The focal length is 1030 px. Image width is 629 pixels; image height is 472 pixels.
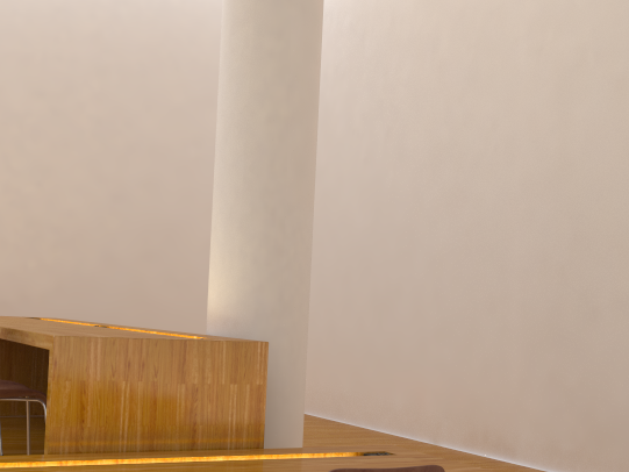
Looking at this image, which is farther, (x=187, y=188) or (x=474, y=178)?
(x=187, y=188)

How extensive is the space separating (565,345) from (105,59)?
3926mm

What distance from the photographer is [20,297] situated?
6889mm

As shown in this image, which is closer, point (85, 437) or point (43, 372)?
point (85, 437)

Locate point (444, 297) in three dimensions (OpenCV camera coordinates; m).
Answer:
(0.74, 0.35, 5.84)

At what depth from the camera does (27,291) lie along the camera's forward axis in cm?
691

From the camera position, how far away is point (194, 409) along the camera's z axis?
11.7 feet

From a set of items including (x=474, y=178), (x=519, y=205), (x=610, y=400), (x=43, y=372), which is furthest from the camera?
(x=43, y=372)

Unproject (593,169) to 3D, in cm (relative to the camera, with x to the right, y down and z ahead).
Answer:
(132, -31, 483)

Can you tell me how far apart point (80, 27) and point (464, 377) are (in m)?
3.60

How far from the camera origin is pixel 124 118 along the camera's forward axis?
727 centimetres

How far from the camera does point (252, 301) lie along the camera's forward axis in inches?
164

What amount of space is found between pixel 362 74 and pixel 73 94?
1955 millimetres

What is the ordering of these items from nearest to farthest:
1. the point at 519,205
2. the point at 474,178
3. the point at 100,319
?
the point at 519,205 < the point at 474,178 < the point at 100,319

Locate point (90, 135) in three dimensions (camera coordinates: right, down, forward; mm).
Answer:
(-1523, -680, 7152)

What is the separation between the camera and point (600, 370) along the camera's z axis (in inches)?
184

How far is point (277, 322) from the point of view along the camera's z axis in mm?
4174

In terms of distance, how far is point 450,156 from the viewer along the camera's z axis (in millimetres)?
5900

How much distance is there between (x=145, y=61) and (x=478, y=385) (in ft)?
11.3

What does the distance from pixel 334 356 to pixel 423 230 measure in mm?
1311

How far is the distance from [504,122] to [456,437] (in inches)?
68.4

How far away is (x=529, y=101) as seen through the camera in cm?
530

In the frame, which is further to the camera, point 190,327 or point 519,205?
point 190,327
